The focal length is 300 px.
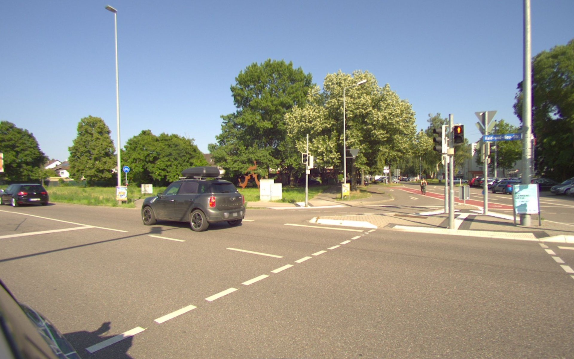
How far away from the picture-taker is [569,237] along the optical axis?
713 centimetres

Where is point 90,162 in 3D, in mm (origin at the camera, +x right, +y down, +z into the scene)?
(-38837, -3056, 60378)

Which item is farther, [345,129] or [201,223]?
[345,129]

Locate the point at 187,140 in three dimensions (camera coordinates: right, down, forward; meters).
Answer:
(-19.86, -7.71, 62.45)

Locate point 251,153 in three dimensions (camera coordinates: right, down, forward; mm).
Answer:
(-4671, -3603, 44768)

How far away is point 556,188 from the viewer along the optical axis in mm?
29075

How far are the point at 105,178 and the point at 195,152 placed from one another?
71.8 feet

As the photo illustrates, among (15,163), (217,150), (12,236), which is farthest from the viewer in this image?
(15,163)

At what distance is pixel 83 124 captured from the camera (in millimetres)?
63612

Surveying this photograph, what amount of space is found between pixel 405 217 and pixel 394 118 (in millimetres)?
15135

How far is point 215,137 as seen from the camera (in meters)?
50.6

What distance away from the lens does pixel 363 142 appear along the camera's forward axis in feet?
87.7

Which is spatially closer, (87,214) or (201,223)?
(201,223)

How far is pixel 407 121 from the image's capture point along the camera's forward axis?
2700cm

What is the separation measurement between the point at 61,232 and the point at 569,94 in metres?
60.2

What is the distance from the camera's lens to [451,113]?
29.8ft

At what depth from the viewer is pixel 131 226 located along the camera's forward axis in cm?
1017

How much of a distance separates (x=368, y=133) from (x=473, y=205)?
39.3 ft

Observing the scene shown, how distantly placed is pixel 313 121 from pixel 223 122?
2869 centimetres

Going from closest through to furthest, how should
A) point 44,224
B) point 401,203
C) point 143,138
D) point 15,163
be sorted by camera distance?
1. point 44,224
2. point 401,203
3. point 143,138
4. point 15,163

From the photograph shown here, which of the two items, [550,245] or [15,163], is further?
[15,163]

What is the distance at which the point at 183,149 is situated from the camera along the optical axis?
5402cm

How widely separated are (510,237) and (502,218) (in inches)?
178
